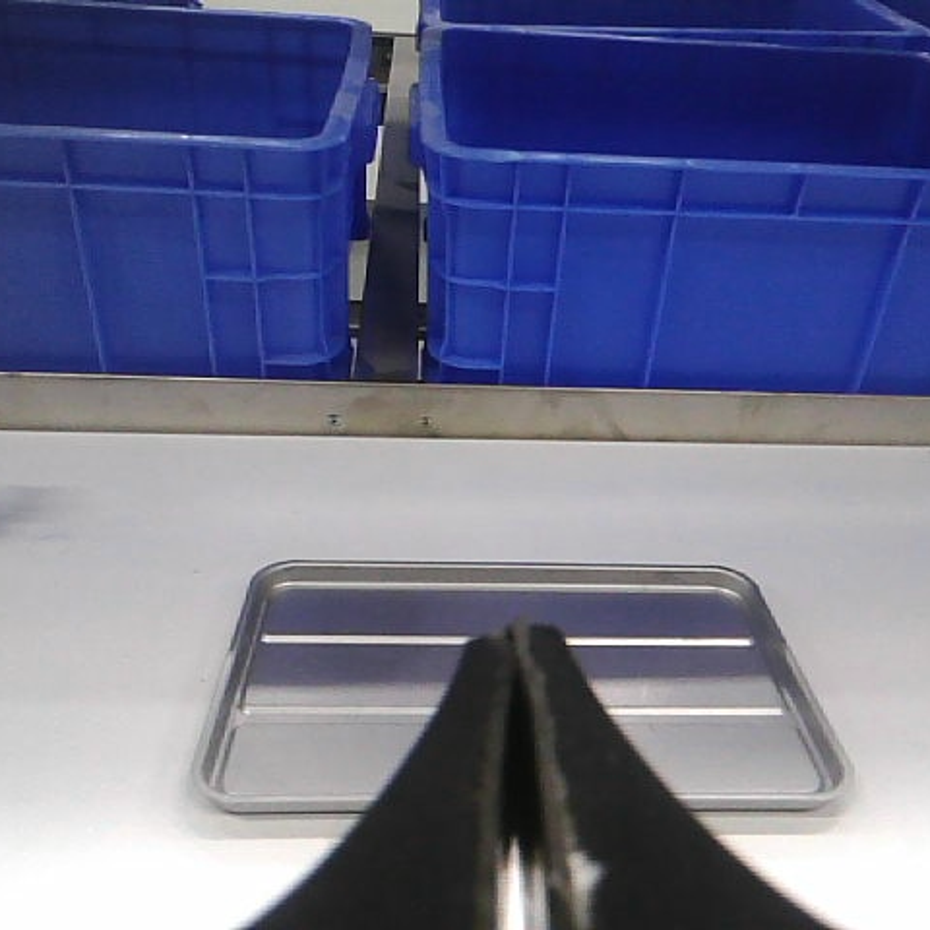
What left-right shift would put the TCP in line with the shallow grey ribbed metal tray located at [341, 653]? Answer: 7cm left
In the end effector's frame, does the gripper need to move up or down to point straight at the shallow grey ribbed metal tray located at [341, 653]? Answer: Down
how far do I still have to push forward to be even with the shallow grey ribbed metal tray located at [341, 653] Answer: Roughly 25cm
